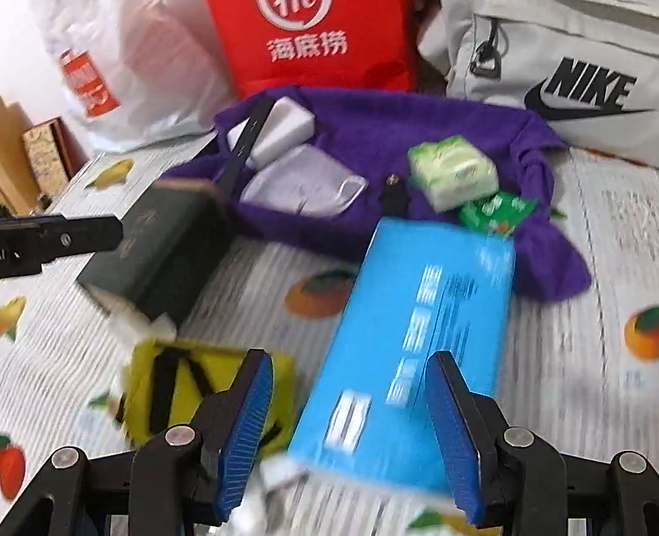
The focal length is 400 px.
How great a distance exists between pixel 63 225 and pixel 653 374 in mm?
351

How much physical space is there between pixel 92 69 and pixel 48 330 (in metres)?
0.309

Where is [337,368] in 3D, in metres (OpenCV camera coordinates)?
(0.004, 0.049, 0.191)

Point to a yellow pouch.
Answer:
(192,388)

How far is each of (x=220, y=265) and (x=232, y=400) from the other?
9.99 inches

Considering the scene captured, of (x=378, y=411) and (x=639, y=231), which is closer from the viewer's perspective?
(x=378, y=411)

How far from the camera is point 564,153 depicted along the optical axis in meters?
0.348

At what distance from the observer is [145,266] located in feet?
0.855

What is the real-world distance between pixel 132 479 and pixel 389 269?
0.593ft

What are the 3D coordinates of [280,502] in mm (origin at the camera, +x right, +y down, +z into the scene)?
(-30, 135, 201)

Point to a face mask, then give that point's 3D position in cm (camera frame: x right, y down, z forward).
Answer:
(302, 187), at (-2.5, -7.3, 35.8)

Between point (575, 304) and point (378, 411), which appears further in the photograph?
point (575, 304)

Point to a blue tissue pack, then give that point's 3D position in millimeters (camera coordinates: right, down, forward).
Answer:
[418, 336], at (43, 34, 190)

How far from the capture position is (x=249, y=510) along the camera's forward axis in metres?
0.200

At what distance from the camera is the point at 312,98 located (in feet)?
1.459

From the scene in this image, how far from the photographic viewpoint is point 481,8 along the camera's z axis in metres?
0.311

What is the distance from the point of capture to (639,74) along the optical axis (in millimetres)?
263

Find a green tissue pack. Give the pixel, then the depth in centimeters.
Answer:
(450,171), 28.1 centimeters

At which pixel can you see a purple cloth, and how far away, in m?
(372, 155), 0.385 m

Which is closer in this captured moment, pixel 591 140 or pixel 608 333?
pixel 608 333

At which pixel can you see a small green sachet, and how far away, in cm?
(496, 213), 28.4 cm

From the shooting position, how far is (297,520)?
0.192 metres

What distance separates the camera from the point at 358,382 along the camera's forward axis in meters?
0.183
